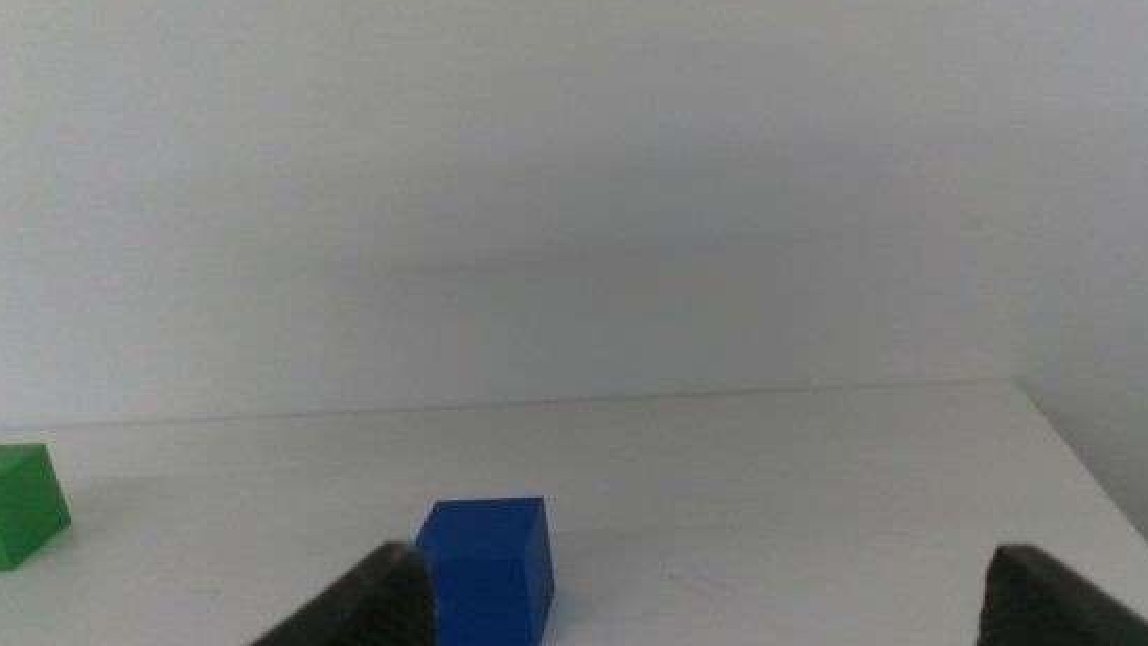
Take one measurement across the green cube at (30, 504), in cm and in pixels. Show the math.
Real size ≈ 6.0 cm
Edge pixels: (30, 446), (30, 555)
Size in pixels = 555 - 446 = 109 px
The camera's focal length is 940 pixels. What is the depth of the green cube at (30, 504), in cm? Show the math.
Depth = focal length * real size / size in pixels = 940 * 6.0 / 109 = 51.7 cm
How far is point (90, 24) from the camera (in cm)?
60.2
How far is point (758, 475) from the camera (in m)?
0.558
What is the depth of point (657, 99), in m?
0.603
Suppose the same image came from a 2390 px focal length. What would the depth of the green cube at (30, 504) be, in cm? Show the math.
Depth = focal length * real size / size in pixels = 2390 * 6.0 / 109 = 131.6 cm
